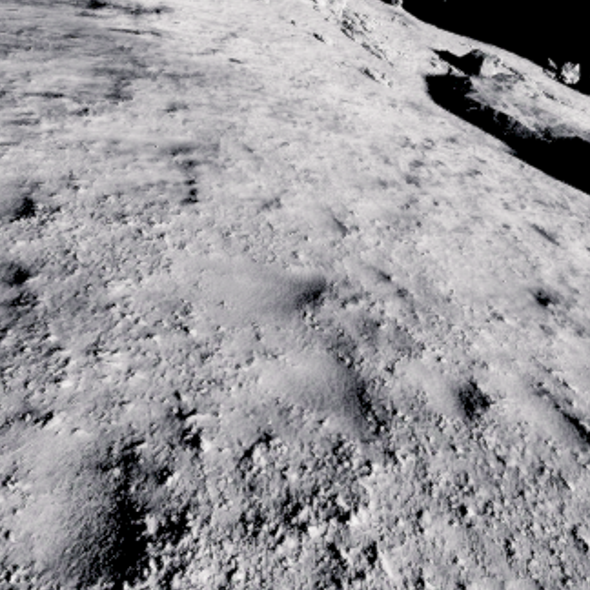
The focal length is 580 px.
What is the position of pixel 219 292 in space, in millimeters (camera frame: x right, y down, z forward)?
(-740, -37, 5679)

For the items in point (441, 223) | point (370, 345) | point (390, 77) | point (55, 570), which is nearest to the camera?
point (55, 570)

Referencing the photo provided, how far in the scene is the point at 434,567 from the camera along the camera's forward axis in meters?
3.52

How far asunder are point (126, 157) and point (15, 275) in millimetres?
3552

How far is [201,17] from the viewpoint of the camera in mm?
23955

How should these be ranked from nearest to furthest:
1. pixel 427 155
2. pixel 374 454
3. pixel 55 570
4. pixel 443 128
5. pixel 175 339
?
1. pixel 55 570
2. pixel 374 454
3. pixel 175 339
4. pixel 427 155
5. pixel 443 128

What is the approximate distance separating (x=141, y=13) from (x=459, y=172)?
12.7 meters

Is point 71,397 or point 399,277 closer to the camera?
point 71,397

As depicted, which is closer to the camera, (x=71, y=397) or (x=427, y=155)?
(x=71, y=397)

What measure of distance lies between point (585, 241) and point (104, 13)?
15.7 m

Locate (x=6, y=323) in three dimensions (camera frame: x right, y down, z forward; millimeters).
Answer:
(-2184, 206, 4382)

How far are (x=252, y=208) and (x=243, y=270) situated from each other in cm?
183

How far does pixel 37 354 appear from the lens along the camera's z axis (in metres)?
4.16

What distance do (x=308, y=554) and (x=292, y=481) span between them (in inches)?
20.8

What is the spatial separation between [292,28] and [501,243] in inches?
949

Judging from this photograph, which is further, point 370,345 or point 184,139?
point 184,139

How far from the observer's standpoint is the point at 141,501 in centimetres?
332

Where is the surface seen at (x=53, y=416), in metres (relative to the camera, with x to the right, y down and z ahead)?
(-1.53, 0.76, 3.70)

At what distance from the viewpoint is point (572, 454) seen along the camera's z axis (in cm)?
495

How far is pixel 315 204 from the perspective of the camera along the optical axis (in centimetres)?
869

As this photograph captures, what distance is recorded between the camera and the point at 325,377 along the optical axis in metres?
4.90

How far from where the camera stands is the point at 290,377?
4.77 m

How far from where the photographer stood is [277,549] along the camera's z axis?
331 cm
